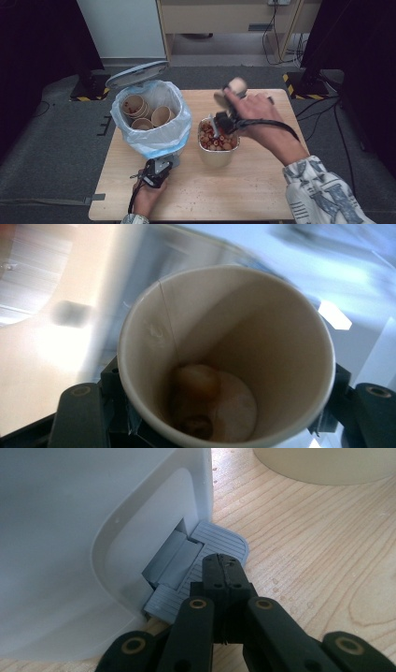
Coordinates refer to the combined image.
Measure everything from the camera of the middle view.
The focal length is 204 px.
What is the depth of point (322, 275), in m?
0.50
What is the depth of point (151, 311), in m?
0.09
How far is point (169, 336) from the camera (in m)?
0.11
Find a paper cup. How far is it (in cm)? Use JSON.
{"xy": [226, 359], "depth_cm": 15.5}
